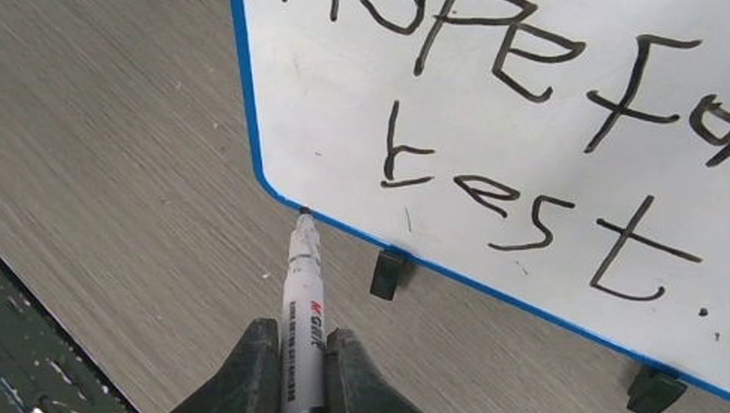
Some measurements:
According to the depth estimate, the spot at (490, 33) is 0.217m from the camera.
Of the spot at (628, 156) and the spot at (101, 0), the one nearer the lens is the spot at (628, 156).
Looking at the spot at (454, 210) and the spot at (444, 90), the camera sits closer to the spot at (444, 90).
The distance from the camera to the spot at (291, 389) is 0.116m.
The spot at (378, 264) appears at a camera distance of 0.332m.
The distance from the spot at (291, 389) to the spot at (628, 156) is 0.160m.
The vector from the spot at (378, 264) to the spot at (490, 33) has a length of 0.147m.
